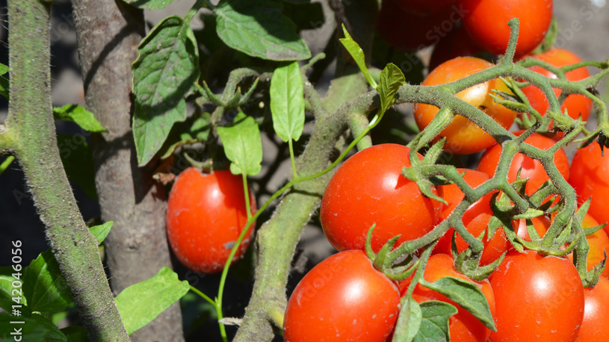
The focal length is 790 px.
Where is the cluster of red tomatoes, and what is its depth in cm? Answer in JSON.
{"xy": [510, 293], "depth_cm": 31.1}
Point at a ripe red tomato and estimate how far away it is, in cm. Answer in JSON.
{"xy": [459, 332], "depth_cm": 30.2}
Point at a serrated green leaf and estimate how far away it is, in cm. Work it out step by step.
Location: (162, 83)
Edges: (143, 165), (177, 17)
Size in pixels = sqrt((177 - 143)**2 + (165 - 17)**2) = 152 px
Physical size ~ 7.0 cm
Depth = focal length * physical size / size in pixels = 790 * 7.0 / 152 = 36.4 cm
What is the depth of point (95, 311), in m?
0.317
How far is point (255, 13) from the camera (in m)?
0.375
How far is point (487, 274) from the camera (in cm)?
30.9
